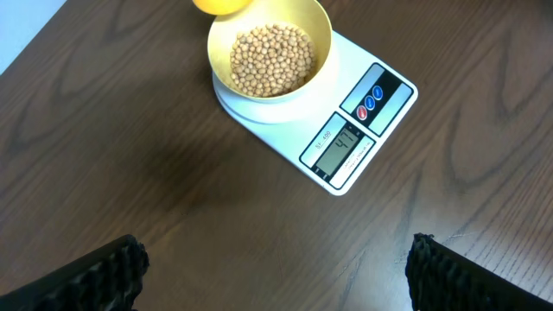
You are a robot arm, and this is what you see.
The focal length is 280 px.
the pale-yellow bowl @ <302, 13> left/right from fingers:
0.025 m to the right.
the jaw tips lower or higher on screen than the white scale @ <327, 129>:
Lower.
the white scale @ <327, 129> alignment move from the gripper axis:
0.053 m to the right, 0.036 m down.
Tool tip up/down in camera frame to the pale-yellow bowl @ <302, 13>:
Up.
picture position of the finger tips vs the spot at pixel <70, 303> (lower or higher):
Higher.
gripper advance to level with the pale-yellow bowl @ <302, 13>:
0.249 m.
